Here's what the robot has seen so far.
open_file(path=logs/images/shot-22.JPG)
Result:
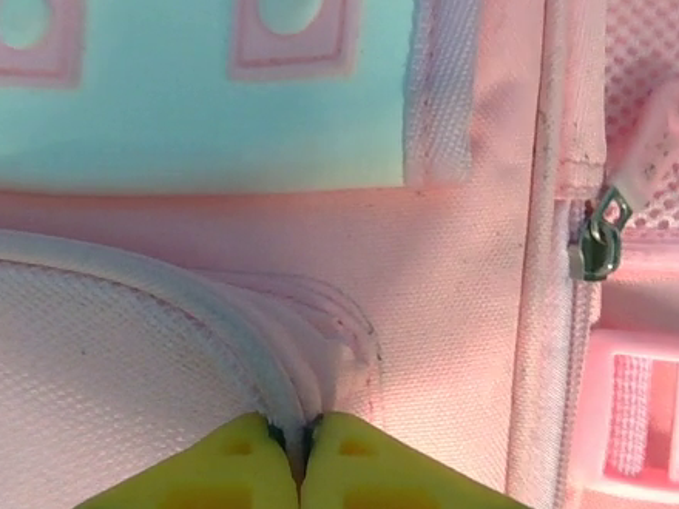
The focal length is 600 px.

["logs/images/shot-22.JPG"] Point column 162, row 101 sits 10.8 cm from the camera.
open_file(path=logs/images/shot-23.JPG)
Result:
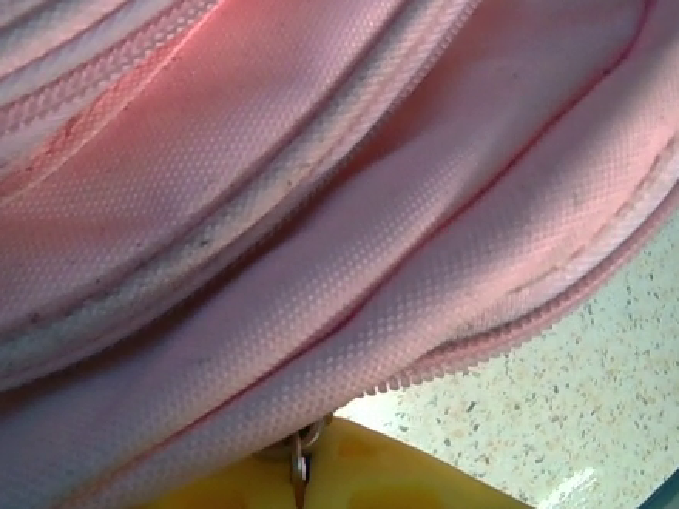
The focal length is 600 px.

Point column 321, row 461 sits 7.5 cm from the camera.
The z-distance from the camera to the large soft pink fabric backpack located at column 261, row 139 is 7.2 cm.
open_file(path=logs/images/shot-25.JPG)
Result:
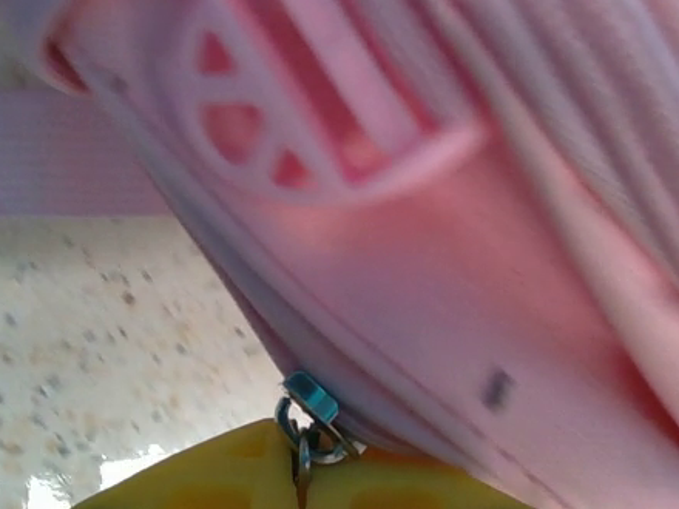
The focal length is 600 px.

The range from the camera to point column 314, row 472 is 7.3 cm.
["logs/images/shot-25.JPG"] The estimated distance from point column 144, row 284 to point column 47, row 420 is 3.9 cm.
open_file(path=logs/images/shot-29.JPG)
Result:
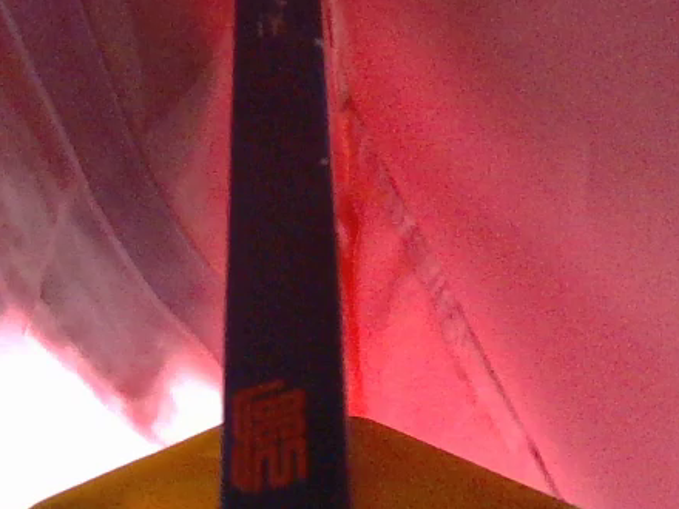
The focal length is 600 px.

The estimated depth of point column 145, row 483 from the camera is 7.0 cm.
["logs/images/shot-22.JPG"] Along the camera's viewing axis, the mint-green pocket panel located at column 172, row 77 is 10.8 cm out.
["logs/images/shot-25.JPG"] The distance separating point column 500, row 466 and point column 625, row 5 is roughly 5.3 cm.
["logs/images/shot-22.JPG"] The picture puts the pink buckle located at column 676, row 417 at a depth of 12.6 cm.
